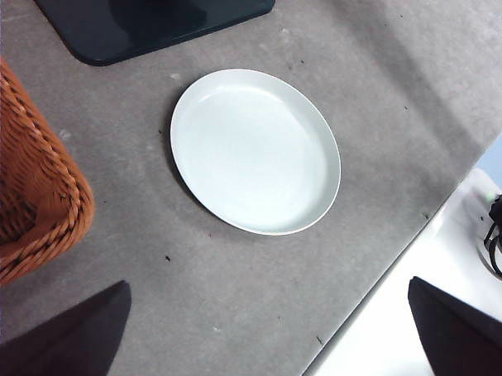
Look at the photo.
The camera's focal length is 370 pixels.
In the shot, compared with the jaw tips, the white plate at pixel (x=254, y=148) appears higher.
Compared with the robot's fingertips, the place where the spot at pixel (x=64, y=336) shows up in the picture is lower.
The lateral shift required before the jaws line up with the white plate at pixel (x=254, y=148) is 1.9 cm to the left.
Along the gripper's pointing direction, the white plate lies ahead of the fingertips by 28.6 cm.
